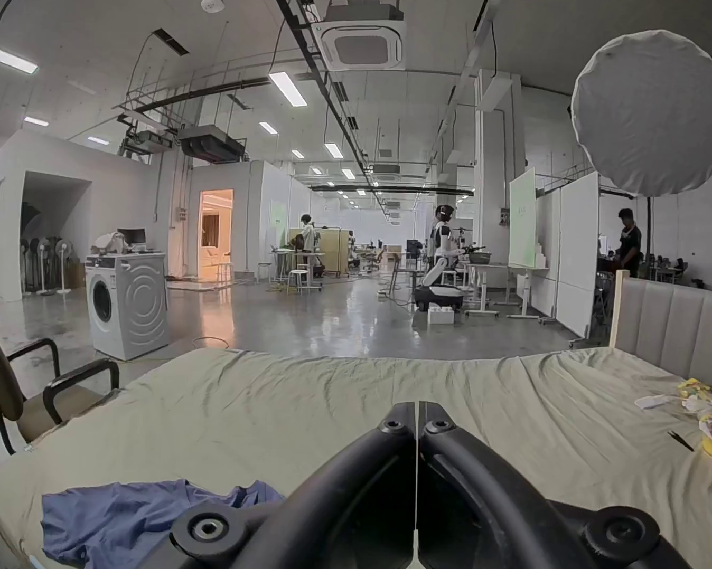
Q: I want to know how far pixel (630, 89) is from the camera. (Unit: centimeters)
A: 68 centimeters
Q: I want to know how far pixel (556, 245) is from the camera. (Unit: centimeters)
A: 320 centimeters
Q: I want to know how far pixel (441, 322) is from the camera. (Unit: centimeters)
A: 361 centimeters
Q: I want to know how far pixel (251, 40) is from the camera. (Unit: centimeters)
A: 453 centimeters
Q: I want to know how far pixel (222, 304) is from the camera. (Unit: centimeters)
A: 473 centimeters
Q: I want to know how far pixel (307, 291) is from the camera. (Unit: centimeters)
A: 599 centimeters
